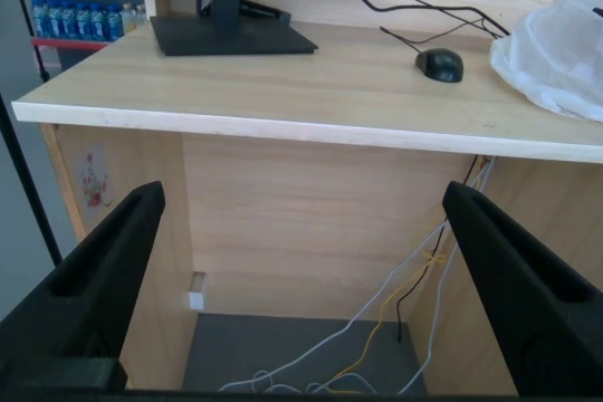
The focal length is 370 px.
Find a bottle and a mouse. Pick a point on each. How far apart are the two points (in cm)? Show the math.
Bottle: pixel (68, 35), depth ≈ 162.4 cm
Mouse: pixel (440, 63), depth ≈ 48.7 cm
Gap in the image plane ≈ 129.8 cm
Depth gap = 162.4 - 48.7 = 113.7 cm
Total distance = sqrt(gap in the image plane^2 + depth gap^2) = sqrt(129.8^2 + 113.7^2) = 172.6 cm
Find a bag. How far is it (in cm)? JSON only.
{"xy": [564, 59], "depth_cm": 41.0}
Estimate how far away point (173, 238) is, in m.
0.856
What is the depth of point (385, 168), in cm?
90.7
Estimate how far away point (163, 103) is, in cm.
35.9
